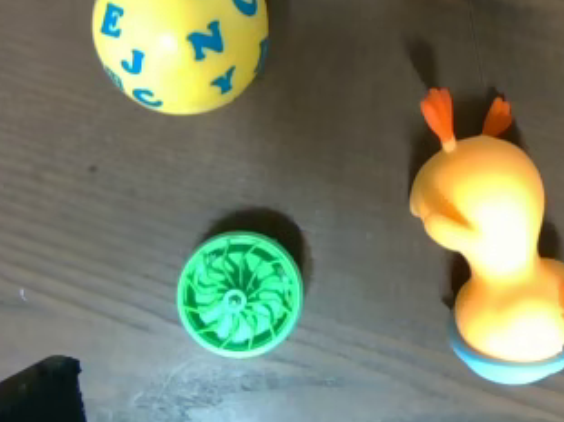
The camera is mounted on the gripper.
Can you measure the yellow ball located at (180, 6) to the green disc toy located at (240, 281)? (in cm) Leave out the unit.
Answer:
11
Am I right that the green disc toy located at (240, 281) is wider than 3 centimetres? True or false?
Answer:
true
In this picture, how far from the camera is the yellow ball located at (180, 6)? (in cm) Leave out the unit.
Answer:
20
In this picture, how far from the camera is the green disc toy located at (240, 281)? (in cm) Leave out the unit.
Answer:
24
